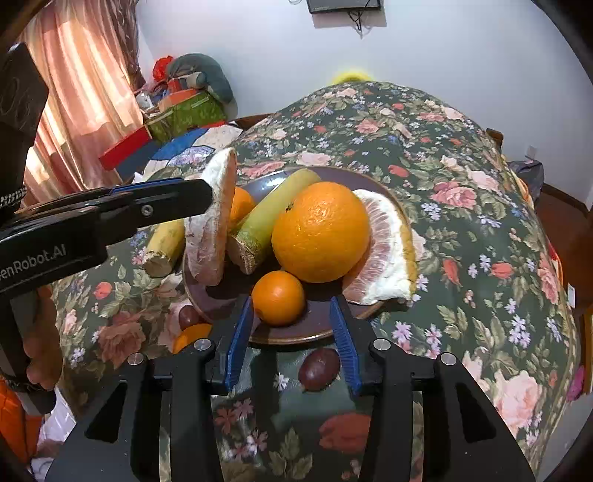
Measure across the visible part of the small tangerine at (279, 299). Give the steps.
Actual size ≈ 3.4 cm
Endpoints: (274, 271), (284, 326)
Size in the image = √((284 − 274)² + (326 − 271)²) = 56 px
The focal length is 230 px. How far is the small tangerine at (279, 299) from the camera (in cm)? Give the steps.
Distance from the camera = focal length × actual size / size in the image = 230 × 3.4 / 56 = 14.0 cm
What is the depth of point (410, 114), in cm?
37.2
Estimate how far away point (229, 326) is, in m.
0.087
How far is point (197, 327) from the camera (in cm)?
12.6
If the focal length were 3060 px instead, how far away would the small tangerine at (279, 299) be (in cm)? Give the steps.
Distance from the camera = focal length × actual size / size in the image = 3060 × 3.4 / 56 = 185.8 cm
